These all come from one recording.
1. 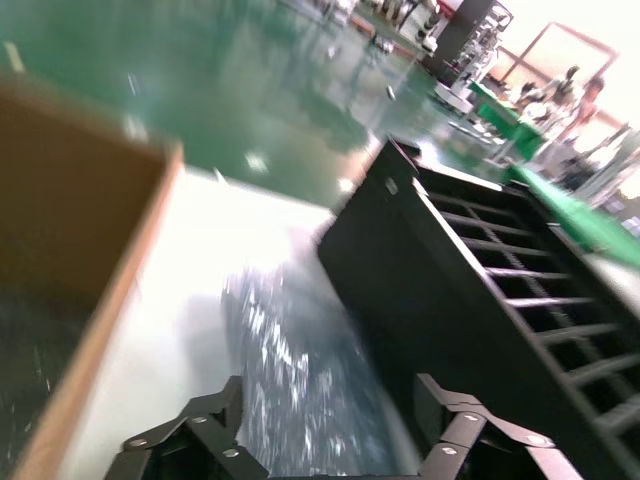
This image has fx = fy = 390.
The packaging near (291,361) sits 1.2ft from the camera.
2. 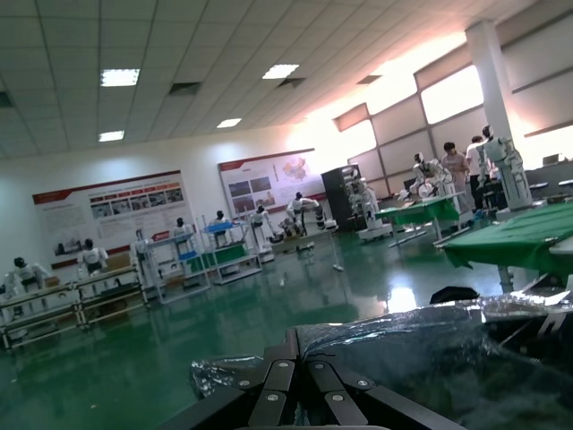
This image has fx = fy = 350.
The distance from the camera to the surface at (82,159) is 22.6ft.
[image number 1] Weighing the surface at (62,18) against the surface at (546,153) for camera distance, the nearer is the surface at (62,18).
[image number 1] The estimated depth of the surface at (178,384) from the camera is 0.9ft.
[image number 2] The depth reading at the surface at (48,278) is 18.5ft.
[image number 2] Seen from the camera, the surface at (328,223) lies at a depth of 16.9ft.
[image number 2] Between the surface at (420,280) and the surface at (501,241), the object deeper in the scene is the surface at (420,280).
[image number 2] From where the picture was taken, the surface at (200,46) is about 15.0ft away.
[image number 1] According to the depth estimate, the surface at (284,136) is 8.0ft from the camera.
